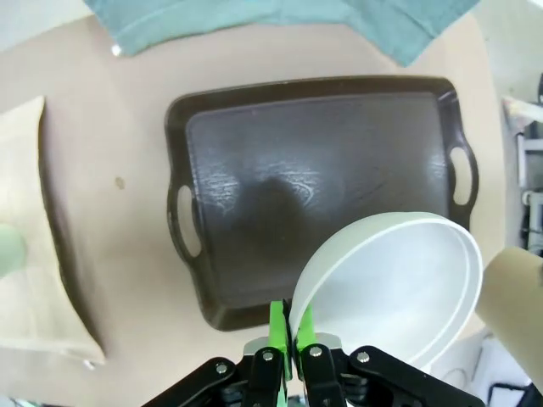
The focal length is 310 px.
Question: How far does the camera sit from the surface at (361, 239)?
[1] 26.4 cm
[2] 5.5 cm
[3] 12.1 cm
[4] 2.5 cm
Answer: 3

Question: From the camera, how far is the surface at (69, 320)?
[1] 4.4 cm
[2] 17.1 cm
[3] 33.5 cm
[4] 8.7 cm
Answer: 3

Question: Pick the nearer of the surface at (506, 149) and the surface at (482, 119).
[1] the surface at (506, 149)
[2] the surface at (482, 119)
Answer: 2

